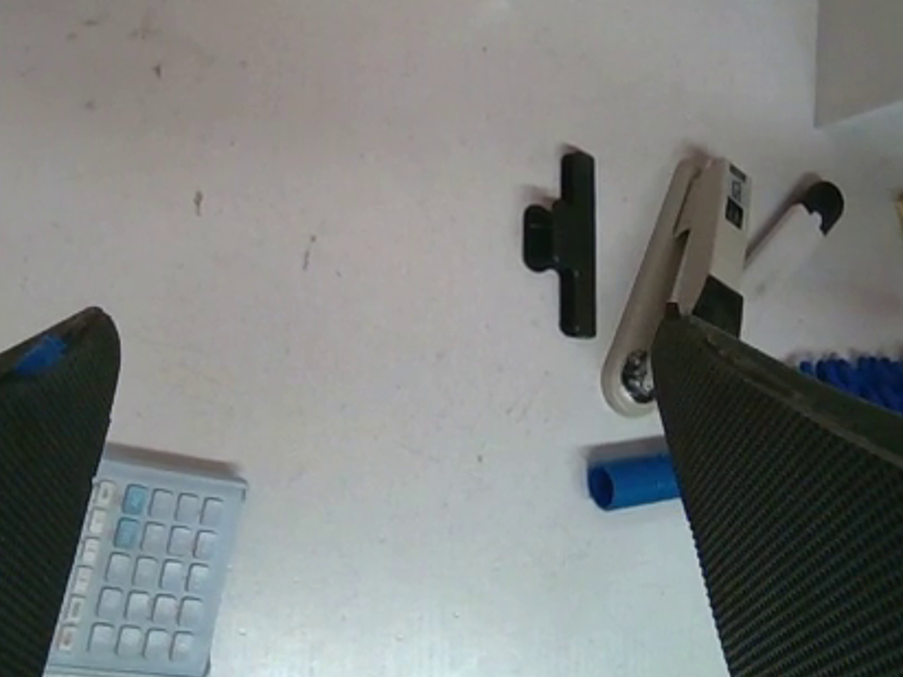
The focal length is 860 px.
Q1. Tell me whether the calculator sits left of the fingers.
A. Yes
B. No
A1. A

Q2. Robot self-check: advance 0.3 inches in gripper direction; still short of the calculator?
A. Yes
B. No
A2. A

